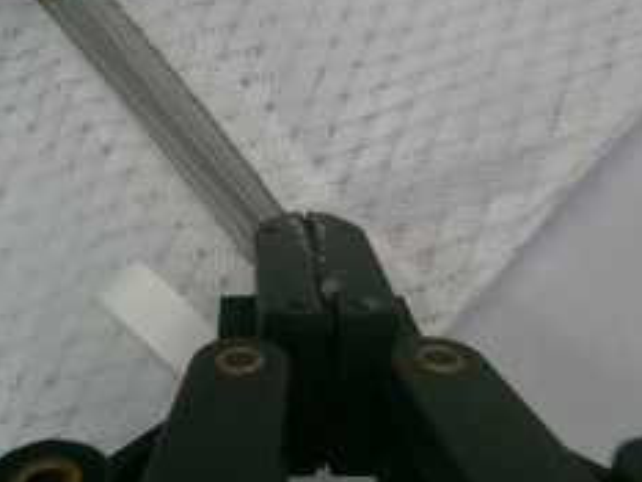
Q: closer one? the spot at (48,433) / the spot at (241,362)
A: spot at (241,362)
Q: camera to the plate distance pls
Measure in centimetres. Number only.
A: Not in frame
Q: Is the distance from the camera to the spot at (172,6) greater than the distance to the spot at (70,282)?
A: Yes
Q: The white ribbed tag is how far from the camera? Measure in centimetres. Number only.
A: 9.5
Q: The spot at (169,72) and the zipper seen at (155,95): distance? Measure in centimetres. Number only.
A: 0.8
